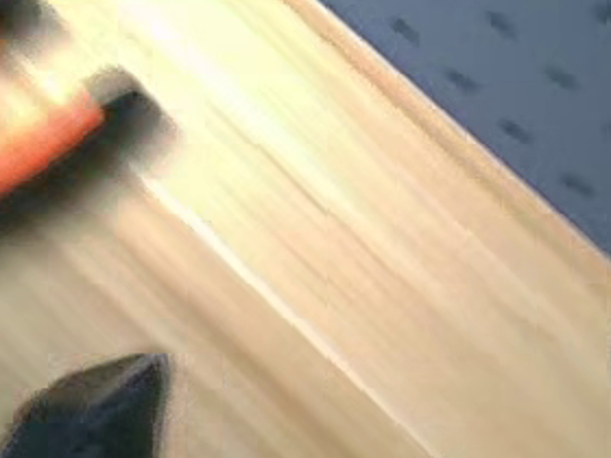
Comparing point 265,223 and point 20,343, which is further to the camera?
point 265,223

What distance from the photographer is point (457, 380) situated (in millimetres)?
230

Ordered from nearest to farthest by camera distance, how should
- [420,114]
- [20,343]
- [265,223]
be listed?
[20,343], [265,223], [420,114]

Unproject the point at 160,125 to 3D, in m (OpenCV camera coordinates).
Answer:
(-0.041, -0.029, 0.248)

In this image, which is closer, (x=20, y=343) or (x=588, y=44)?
(x=20, y=343)

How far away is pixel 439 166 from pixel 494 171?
0.067 ft

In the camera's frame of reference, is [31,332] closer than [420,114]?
Yes

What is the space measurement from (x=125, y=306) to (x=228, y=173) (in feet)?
0.175

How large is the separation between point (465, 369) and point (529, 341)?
0.98 inches

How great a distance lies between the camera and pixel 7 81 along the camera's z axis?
240mm

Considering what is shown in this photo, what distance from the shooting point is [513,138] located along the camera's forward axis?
10.92 inches

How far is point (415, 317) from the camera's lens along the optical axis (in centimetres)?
23.8

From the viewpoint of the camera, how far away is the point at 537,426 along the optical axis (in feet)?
0.751

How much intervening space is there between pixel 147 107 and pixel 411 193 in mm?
82

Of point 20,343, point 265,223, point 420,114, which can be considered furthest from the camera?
point 420,114

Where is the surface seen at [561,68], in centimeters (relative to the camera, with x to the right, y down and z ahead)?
(7.5, -4.7, 25.7)

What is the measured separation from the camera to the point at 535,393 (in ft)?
0.770

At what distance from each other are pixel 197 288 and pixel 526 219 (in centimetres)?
11.3

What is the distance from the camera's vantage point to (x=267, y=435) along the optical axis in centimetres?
20.4

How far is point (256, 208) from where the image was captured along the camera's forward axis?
0.242 metres

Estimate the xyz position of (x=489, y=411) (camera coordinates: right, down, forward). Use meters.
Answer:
(0.050, 0.049, 0.227)

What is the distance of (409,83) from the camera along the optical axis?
0.291 m

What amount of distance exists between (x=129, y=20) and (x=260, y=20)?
4.3cm
